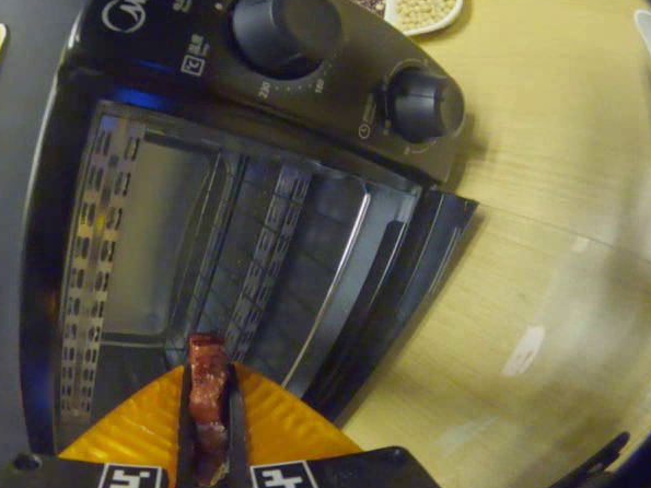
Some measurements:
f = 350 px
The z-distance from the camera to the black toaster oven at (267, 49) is 9.1 cm.
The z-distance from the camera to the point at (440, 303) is 19.6 cm.
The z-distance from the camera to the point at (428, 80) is 12.8 cm.
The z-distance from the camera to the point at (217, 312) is 28.5 cm.
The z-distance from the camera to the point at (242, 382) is 12.2 cm.
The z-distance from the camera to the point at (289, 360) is 21.1 cm.
